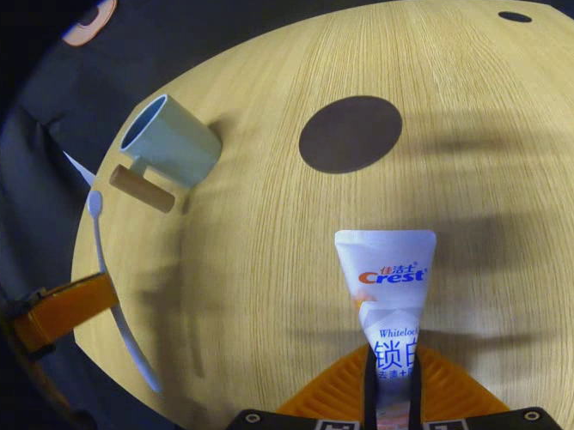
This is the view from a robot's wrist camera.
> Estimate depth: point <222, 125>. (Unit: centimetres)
Roughly 32.3 centimetres
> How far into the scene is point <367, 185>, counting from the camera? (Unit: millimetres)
Roughly 181 millimetres
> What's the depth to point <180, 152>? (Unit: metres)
Roughly 0.255 metres
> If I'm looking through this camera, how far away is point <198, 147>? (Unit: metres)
Roughly 0.268 metres
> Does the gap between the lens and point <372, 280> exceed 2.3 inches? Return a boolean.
True
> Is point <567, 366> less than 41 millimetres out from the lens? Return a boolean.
False
